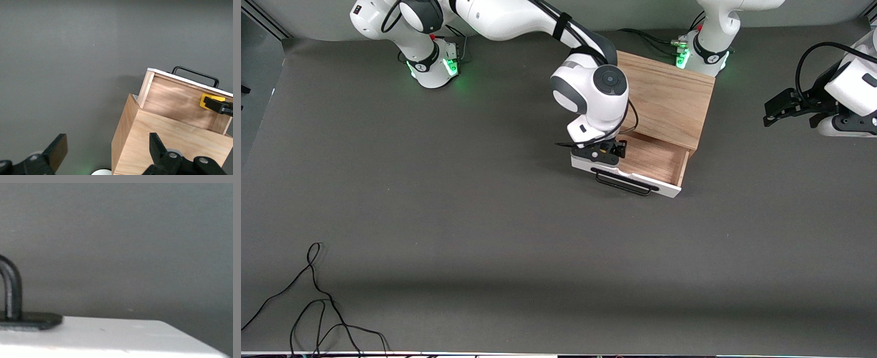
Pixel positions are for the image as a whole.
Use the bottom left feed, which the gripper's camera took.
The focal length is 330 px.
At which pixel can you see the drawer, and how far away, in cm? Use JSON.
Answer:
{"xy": [39, 348], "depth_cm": 12.0}

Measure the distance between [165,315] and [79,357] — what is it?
0.667 feet

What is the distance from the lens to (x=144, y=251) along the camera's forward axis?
1.019ft

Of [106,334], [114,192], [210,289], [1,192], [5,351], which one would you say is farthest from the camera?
[210,289]

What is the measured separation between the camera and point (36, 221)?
290 mm

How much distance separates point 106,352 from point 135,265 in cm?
18.9

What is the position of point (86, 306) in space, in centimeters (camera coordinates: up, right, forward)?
(-3.3, -2.8, 30.1)

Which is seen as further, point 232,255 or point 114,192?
point 232,255

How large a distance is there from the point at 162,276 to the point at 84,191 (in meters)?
0.105

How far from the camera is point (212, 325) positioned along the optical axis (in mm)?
326

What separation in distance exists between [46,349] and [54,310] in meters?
0.179

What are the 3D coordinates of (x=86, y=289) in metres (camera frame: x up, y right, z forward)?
(-0.017, -0.028, 0.301)

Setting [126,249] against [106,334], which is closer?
[106,334]

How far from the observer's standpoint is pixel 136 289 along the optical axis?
310 millimetres

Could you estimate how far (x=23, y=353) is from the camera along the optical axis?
0.386 ft

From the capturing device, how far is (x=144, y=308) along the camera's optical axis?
1.025ft

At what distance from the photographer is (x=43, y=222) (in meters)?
0.291

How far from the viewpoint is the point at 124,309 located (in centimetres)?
30.9
